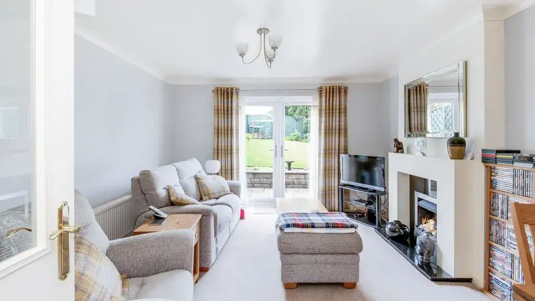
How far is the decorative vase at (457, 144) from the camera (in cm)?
262.9
